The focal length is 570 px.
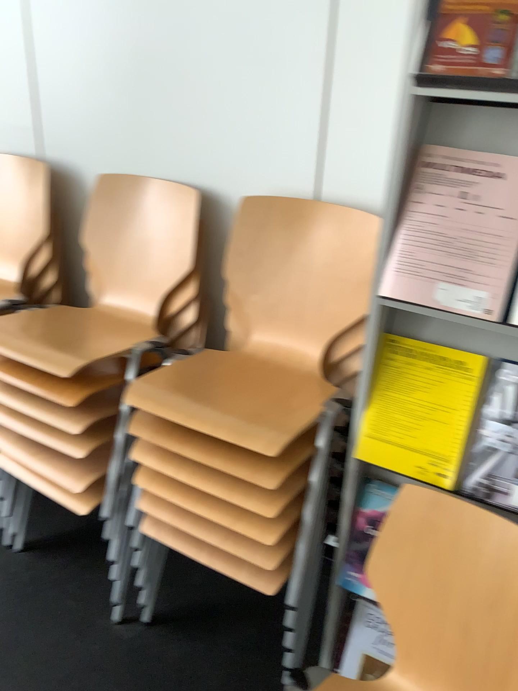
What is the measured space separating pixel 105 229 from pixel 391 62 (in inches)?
42.1

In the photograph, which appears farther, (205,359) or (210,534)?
(205,359)

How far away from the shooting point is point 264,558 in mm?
1320

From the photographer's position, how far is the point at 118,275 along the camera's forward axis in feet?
5.93

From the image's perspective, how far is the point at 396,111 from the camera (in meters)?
0.97

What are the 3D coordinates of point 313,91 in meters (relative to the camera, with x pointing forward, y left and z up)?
(1.44, -0.14, 0.62)

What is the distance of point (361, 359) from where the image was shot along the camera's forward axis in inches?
56.3

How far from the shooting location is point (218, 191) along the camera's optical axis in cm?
166

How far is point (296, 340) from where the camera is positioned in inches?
61.0

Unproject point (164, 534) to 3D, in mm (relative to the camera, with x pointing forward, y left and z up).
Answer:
(1486, 242, -508)

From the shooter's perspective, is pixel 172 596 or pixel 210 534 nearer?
pixel 210 534

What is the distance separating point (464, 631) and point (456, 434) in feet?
1.19

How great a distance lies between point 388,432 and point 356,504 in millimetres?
231

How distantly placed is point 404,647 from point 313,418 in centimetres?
49

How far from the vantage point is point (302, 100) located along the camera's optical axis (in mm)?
1464

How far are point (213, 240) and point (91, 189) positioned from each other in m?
0.49

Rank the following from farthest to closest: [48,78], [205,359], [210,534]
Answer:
1. [48,78]
2. [205,359]
3. [210,534]

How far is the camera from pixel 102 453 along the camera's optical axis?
155cm

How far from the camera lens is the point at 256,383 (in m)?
1.40

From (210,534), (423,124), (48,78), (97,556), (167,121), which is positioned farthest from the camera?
(97,556)

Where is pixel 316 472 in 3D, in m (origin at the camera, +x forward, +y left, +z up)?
(1.35, -0.14, -0.32)

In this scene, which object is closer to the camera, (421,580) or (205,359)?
(421,580)

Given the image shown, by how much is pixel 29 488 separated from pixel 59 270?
0.75m
